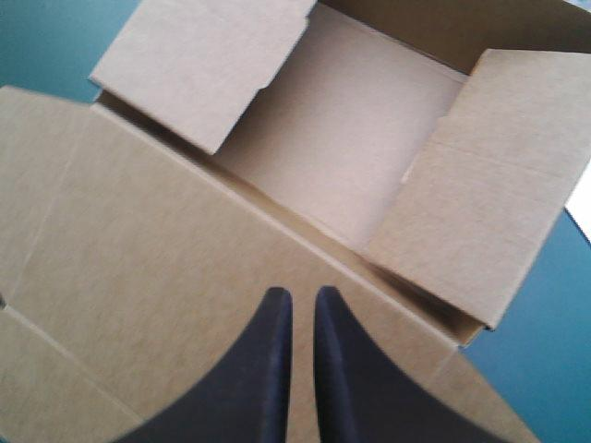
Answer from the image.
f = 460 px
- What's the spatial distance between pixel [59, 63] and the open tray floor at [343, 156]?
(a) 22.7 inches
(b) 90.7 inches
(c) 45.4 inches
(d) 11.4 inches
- (d)
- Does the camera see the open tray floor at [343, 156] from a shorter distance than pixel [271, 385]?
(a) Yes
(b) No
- (b)
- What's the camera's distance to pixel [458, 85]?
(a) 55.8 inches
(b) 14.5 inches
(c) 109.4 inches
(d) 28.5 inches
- (b)
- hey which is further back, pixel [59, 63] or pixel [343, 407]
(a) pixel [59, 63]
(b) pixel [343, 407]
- (a)
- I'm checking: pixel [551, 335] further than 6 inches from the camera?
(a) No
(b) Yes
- (b)
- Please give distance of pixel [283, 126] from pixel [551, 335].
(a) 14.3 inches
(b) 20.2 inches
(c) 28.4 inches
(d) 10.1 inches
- (d)
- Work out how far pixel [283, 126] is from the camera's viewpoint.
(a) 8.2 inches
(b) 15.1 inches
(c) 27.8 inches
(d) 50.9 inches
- (b)
